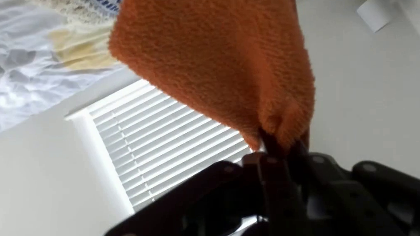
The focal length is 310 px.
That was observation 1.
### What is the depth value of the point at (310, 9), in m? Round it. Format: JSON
{"result_m": 1.5}

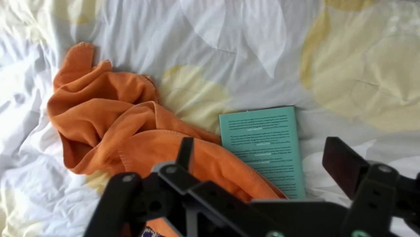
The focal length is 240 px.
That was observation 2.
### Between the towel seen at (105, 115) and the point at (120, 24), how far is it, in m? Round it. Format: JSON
{"result_m": 0.2}

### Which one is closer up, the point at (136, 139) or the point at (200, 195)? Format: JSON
{"result": "point at (200, 195)"}

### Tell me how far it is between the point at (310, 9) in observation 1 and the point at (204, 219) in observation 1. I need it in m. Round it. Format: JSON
{"result_m": 1.6}

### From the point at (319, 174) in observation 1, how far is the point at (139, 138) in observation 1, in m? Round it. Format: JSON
{"result_m": 1.4}

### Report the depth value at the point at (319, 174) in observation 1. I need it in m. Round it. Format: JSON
{"result_m": 0.1}

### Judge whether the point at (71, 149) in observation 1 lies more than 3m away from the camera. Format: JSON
{"result": false}

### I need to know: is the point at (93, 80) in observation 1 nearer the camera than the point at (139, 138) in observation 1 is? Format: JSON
{"result": true}

